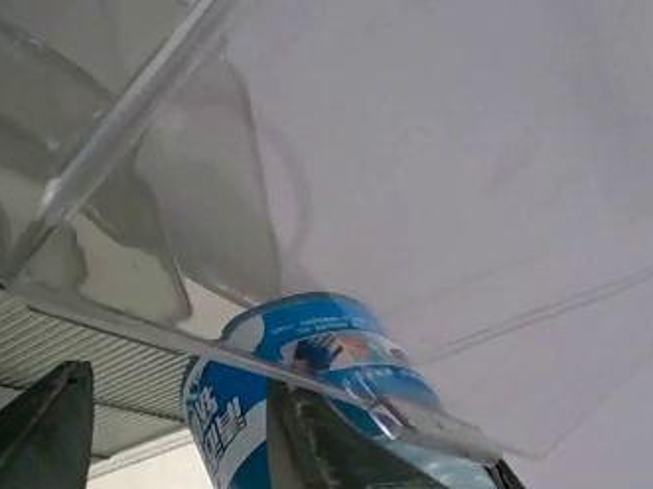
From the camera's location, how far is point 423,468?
0.185 meters

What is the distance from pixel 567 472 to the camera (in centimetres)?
72.6

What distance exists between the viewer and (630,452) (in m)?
0.711

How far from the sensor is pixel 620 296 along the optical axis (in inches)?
30.03

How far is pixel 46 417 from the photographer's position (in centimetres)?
10.4

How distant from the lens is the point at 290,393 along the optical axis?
0.122m

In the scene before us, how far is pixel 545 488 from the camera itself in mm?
730

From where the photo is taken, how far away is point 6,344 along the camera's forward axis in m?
0.218
